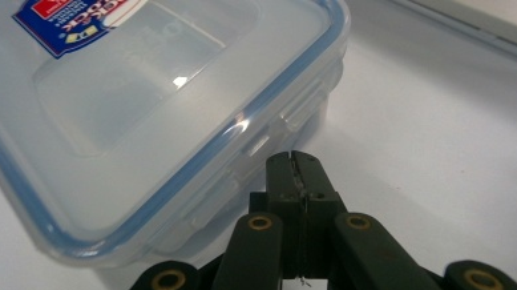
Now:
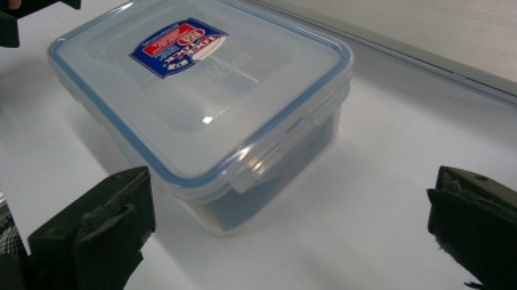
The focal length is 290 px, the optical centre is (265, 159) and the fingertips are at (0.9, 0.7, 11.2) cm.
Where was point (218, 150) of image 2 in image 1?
[135, 188]
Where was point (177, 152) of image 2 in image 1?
[73, 192]
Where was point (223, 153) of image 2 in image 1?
[143, 193]
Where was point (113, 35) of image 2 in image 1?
out of view
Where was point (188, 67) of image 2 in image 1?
[96, 38]
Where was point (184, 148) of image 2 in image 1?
[83, 185]
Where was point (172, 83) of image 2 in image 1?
[71, 67]
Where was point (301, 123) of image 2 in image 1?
[265, 134]
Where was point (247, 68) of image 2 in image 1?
[186, 41]
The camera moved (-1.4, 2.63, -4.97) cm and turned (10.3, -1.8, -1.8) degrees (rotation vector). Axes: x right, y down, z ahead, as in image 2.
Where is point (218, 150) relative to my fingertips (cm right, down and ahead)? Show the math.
In image 1: (135, 188)
Lens distortion: small
With the camera's turn undone = (135, 188) rotated by (-10.3, 1.8, 1.8) degrees = (140, 237)
Shift in y = 237 - 150 = 87 px
Pixels from centre = 237 - 159 = 78 px
Depth = (focal length * move down - pixels from centre * move ahead) / shift = (290 * 2.63 - 78 * (-4.97)) / 87 = (762.7 - (-387.66)) / 87 = 1150.36 / 87 = 13.2 cm
Right of the camera = (x - centre x) * depth / focal length = (218 - 265) * 13.2 / 290 = -2.1 cm
Down from the camera = (y - centre y) * depth / focal length = (150 - 159) * 13.2 / 290 = -0.4 cm
From the fingertips = (right, down, depth) - fingertips = (-2.1, -0.4, 13.2) - (0.9, 0.7, 11.2) = (-3.0, -1.1, 2.0) cm
Is that point where the fingertips would close? no
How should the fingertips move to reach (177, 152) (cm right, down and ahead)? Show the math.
In image 1: (73, 192)
Lens distortion: small
With the camera's turn undone = (73, 192) rotated by (-10.3, 1.8, 1.8) degrees = (78, 239)
Shift in x = 78 - 177 = -99 px
Pixels from centre = 78 - 265 = -187 px
Depth = (focal length * move right - pixels from centre * move ahead) / shift = (290 * (-1.4) - (-187) * (-4.97)) / (-99) = (-406 - 929.39) / (-99) = -1335.39 / (-99) = 13.5 cm
Right of the camera = (x - centre x) * depth / focal length = (177 - 265) * 13.5 / 290 = -4.1 cm
Down from the camera = (y - centre y) * depth / focal length = (152 - 159) * 13.5 / 290 = -0.3 cm
From the fingertips = (right, down, depth) - fingertips = (-4.1, -0.3, 13.5) - (0.9, 0.7, 11.2) = (-5.0, -1.0, 2.3) cm
Is that point where the fingertips would close? no
